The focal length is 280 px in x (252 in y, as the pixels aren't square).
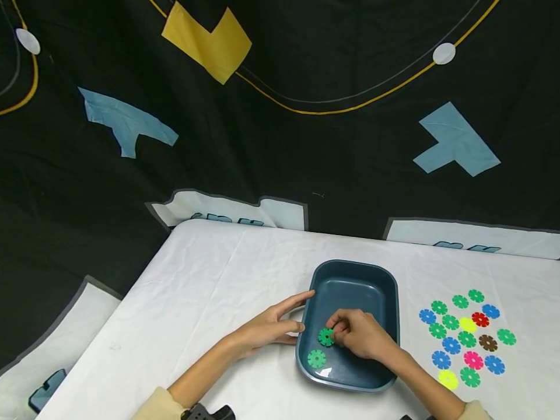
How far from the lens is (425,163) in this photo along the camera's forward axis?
0.48 metres

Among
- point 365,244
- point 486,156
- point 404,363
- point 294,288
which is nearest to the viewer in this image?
point 404,363

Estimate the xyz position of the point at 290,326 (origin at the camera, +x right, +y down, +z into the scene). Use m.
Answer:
(0.017, 0.204, 0.448)

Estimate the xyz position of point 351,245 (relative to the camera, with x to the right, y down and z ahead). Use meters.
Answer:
(0.176, 0.099, 0.681)

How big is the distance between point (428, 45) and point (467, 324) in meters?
0.55

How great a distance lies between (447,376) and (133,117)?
2.397 feet

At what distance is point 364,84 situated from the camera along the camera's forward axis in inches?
15.40

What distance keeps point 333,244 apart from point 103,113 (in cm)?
52.2

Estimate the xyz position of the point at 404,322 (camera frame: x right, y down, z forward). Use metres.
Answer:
(0.244, 0.249, 0.532)

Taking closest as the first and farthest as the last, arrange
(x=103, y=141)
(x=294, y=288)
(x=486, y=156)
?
(x=486, y=156), (x=103, y=141), (x=294, y=288)

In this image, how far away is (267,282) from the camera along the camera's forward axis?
61.3cm

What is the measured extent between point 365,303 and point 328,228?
0.727 ft

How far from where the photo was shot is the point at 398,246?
2.207 ft

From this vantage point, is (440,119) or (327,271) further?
(327,271)

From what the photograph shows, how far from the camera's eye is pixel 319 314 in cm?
54.3

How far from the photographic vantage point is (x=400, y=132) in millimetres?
441

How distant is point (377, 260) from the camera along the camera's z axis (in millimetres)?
645

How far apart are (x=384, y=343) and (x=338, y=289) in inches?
7.48

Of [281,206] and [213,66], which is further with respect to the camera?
[281,206]

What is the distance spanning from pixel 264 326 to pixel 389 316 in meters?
0.24

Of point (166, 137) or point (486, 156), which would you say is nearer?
point (486, 156)

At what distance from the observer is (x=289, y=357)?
50.0 cm

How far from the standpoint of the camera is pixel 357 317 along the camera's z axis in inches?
17.76
